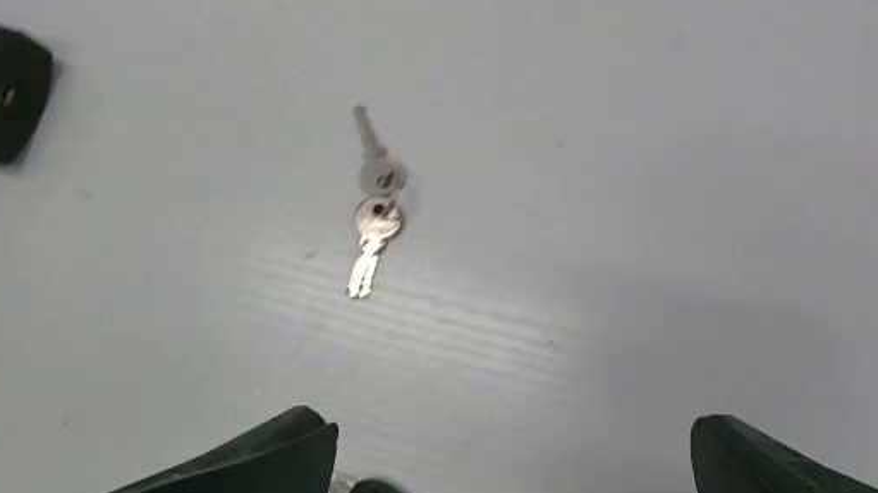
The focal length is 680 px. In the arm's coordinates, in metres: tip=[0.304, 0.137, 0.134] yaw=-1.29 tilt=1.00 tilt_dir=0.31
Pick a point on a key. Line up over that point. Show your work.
Key: at (378, 220)
Going straight down, the gripper lands at: (529, 422)
Error right in the picture ~ -0.065 m
Error up in the picture ~ 0.085 m
Picture right, in the arm's axes = (cos(yaw), sin(yaw)) = (cos(-1.29), sin(-1.29)) = (0.277, -0.961)
Picture up, in the arm's axes = (-sin(yaw), cos(yaw)) = (0.961, 0.277)
Move = error right * picture right + error up * picture up = -0.065 * (0.277, -0.961) + 0.085 * (0.961, 0.277) = (0.064, 0.086) m
New position = tip + move = (0.304, 0.137) + (0.064, 0.086) = (0.368, 0.223) m
Distance to move = sqrt(0.064**2 + 0.086**2) = 0.107 m
Lined up already (within 0.02 m)? 0.107 >= 0.02, so no
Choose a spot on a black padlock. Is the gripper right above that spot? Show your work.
Black padlock: at (12, 64)
Going straight down, the gripper lands at: (529, 422)
Error right in the picture ~ -0.220 m
Error up in the picture ~ 0.150 m
Picture right, in the arm's axes = (cos(yaw), sin(yaw)) = (cos(-1.29), sin(-1.29)) = (0.277, -0.961)
Picture up, in the arm's axes = (-sin(yaw), cos(yaw)) = (0.961, 0.277)
Move = error right * picture right + error up * picture up = -0.220 * (0.277, -0.961) + 0.150 * (0.961, 0.277) = (0.083, 0.253) m
New position = tip + move = (0.304, 0.137) + (0.083, 0.253) = (0.387, 0.390) m
Distance to move = sqrt(0.083**2 + 0.253**2) = 0.266 m
Lined up (within 0.02 m)? 0.266 >= 0.02, so no
